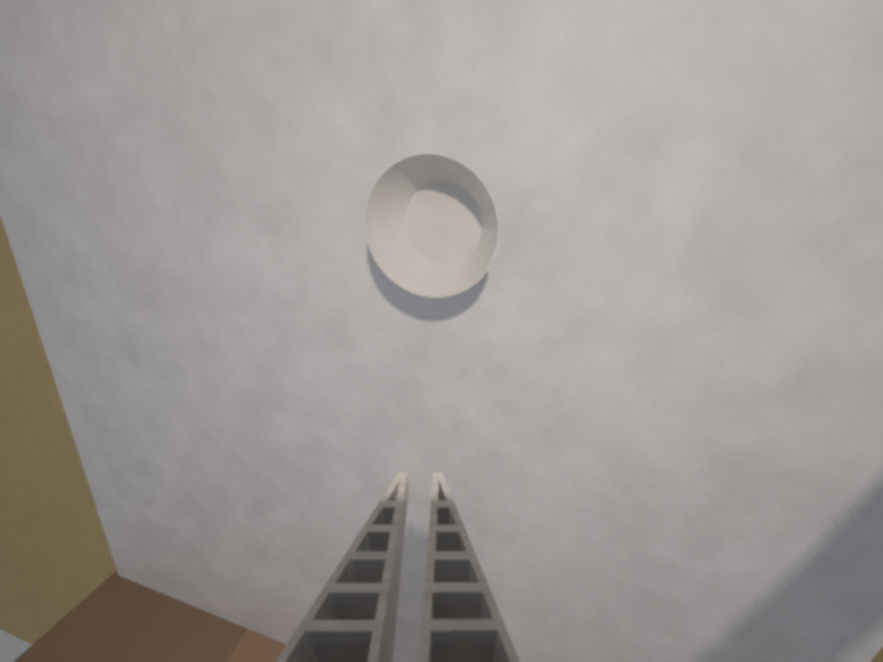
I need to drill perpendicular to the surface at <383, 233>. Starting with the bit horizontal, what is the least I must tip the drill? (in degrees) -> 30
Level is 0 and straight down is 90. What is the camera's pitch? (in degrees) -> 61
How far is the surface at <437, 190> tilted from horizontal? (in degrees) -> 1
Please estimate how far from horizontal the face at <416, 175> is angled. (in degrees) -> 59
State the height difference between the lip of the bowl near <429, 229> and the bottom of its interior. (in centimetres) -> 3.4
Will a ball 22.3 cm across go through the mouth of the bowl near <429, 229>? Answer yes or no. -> no
